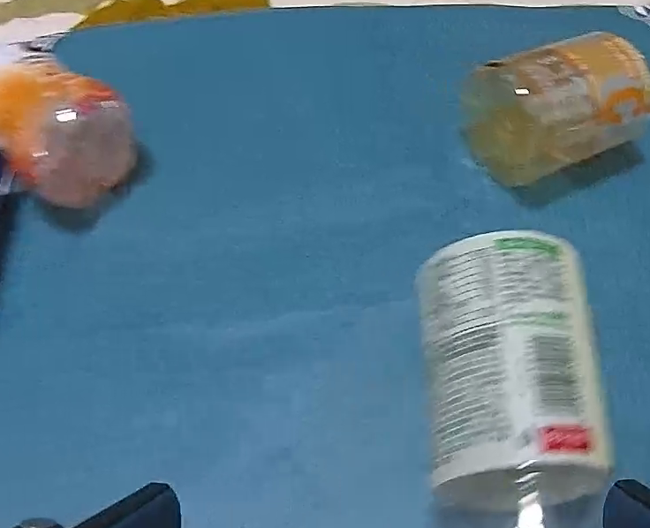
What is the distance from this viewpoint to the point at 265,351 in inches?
10.40

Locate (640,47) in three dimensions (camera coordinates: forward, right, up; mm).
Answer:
(370, 195, 143)

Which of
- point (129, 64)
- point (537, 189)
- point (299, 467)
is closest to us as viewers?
point (299, 467)

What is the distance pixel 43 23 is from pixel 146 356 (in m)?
0.615

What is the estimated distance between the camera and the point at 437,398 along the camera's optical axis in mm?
204

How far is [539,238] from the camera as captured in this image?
0.217m

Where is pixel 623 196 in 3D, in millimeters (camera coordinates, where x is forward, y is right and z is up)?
(303, 146, 36)

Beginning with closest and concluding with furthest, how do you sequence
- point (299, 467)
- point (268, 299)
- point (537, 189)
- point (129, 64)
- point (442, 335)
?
point (442, 335) → point (299, 467) → point (268, 299) → point (537, 189) → point (129, 64)

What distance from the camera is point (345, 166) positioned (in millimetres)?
315

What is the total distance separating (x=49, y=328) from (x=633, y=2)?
27.60 inches

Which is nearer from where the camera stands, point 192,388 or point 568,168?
point 192,388

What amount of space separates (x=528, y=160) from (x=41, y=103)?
216 mm

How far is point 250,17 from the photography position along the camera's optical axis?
1.263 feet

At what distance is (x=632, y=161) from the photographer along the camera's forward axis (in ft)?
1.038

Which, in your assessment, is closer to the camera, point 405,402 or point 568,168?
point 405,402

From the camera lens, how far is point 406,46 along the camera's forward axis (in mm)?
364

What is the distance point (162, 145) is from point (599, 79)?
213 millimetres

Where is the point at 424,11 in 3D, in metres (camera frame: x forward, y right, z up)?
(0.384, 0.058, 0.158)

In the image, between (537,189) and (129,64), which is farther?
(129,64)

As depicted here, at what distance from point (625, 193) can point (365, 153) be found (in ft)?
0.431

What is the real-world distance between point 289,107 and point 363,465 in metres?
0.189

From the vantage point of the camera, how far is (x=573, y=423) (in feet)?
0.588

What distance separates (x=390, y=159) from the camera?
1.039 ft
